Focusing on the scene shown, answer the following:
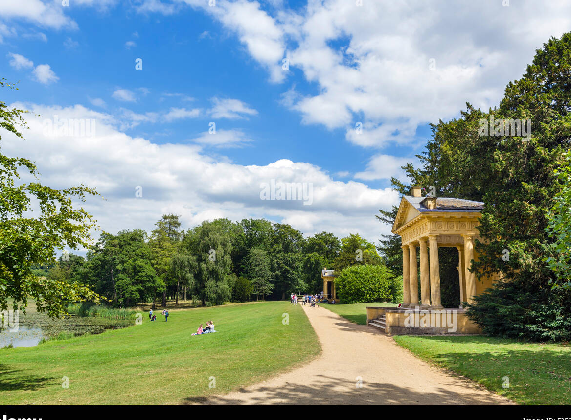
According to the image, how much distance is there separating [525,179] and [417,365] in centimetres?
1127

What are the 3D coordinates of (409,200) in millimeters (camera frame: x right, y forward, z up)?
(8247, 23979, 589)

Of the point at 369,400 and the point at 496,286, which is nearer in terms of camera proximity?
the point at 369,400

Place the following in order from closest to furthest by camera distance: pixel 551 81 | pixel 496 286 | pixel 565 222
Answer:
1. pixel 565 222
2. pixel 496 286
3. pixel 551 81

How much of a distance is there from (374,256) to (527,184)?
46525 millimetres

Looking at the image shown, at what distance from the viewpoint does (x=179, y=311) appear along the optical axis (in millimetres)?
47997

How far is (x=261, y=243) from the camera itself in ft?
254

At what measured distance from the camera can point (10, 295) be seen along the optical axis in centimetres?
881

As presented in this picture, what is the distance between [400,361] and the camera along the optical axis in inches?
463

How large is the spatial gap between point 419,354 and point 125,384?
984 cm

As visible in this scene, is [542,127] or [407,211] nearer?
[542,127]

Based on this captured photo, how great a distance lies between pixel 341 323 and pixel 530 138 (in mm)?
14766

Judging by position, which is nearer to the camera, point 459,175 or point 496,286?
point 496,286

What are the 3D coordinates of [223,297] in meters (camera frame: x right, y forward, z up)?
(-8.93, 51.56, -12.58)

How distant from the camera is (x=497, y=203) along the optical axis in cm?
1756

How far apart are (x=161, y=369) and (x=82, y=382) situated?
2024 millimetres

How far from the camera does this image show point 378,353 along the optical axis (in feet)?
43.5

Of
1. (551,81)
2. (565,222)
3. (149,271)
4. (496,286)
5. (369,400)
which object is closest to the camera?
(369,400)

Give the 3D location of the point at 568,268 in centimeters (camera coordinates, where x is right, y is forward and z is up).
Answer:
(812, 1030, -170)

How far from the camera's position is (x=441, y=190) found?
3375cm

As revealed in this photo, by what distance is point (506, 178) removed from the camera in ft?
59.3

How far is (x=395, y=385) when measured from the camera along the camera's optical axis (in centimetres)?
869

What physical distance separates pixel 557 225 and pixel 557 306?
720 centimetres
